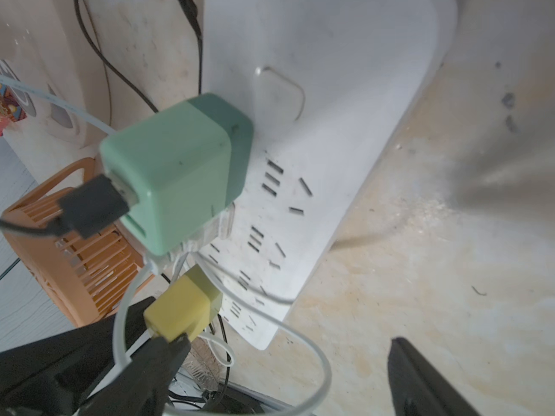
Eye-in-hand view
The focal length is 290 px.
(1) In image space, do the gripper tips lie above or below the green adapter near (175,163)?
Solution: below
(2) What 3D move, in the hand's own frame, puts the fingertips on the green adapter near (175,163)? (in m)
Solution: left: 0.032m, then up: 0.052m, then forward: 0.016m
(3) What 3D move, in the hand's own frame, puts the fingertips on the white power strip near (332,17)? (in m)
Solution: right: 0.012m, then up: 0.088m, then forward: 0.017m
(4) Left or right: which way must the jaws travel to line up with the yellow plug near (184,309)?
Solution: left
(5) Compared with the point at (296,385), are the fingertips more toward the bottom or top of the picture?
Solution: top
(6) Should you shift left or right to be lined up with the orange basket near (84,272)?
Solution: left
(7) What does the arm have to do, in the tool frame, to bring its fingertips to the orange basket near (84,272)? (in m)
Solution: left: 0.180m, then down: 0.103m, then forward: 0.131m
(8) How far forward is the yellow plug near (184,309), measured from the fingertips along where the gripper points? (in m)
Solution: 0.058m
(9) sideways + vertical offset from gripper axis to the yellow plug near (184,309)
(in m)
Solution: left: 0.059m, then down: 0.058m
